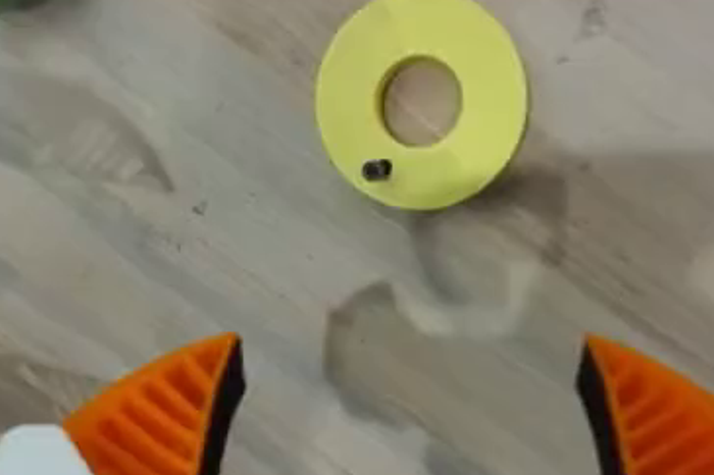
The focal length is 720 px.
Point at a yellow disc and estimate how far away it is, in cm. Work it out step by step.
Pixel: (416, 24)
Opposite edges: (316, 100), (526, 100)
Size in pixels = 526 − 316 = 210 px
Actual size ≈ 8.7 cm
Depth = focal length × actual size ÷ size in pixels = 720 × 8.7 ÷ 210 = 29.8 cm
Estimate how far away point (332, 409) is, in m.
0.344
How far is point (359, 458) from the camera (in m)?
0.346
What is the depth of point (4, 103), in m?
0.343
